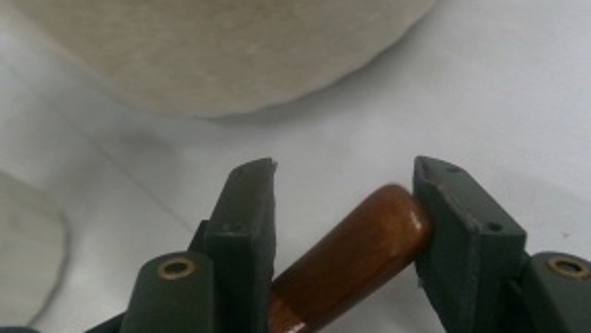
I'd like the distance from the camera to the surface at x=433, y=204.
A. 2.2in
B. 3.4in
B. 3.4in
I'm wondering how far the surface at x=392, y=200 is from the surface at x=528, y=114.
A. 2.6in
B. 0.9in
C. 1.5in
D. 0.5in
A. 2.6in
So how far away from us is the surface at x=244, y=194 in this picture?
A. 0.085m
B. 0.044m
A. 0.085m
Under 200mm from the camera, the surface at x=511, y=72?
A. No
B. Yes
B. Yes
